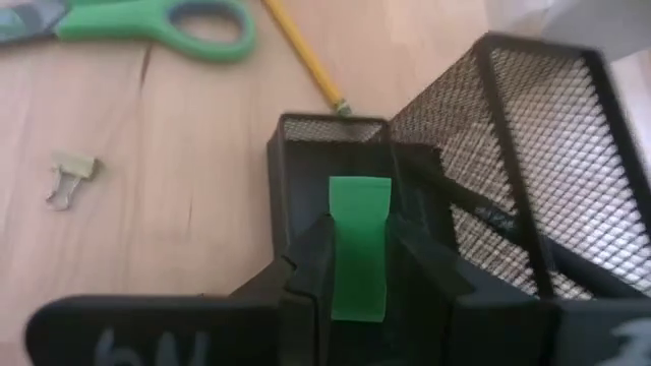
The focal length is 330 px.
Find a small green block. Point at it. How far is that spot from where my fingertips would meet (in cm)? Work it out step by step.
Where the fingertips would meet: at (357, 238), depth ~ 10.9 cm
Small green block: at (358, 247), depth ~ 10.0 cm
Ahead = object depth - fingertip depth = 10.0 - 10.9 = -0.9 cm
Right of the fingertips ~ -0.1 cm
Down from the fingertips ~ 0.1 cm
Straight-line distance = sqrt(ahead**2 + right**2 + down**2) = sqrt((-0.9)**2 + (-0.1)**2 + 0.1**2) = 0.9 cm
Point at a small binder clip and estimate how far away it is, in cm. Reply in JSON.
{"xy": [70, 177], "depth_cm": 13.7}
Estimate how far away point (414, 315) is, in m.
0.077
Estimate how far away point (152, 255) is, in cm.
14.0
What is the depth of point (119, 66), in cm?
15.7
